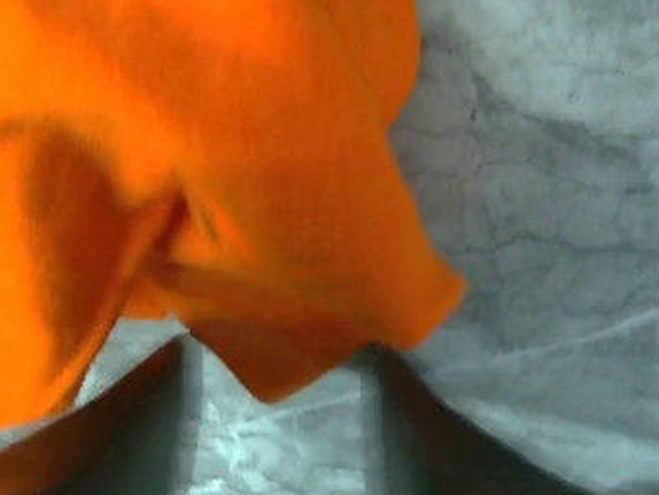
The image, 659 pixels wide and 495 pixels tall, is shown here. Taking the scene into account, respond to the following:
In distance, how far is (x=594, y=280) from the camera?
13.3 cm

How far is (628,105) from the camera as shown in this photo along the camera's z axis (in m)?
0.12

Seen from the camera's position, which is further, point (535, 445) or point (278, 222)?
point (535, 445)

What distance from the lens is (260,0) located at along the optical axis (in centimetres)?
8.6

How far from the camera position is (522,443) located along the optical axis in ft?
0.50

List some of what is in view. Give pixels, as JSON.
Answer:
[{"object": "orange t-shirt", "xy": [20, 88]}]

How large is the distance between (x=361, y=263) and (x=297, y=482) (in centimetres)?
8.6

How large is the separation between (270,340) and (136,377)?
0.03m

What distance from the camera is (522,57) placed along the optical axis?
0.384 ft

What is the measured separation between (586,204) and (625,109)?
0.02 metres

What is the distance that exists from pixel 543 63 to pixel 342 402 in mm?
80

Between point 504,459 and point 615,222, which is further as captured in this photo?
point 615,222

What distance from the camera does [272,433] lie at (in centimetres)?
16.9

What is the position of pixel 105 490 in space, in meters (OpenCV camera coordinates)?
(-0.024, 0.026, 0.081)

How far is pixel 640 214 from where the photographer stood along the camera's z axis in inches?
4.92

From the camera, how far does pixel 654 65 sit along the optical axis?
11.3 cm

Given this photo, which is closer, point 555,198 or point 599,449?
point 555,198

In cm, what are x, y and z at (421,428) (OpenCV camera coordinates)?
(1.2, 2.3, 9.7)
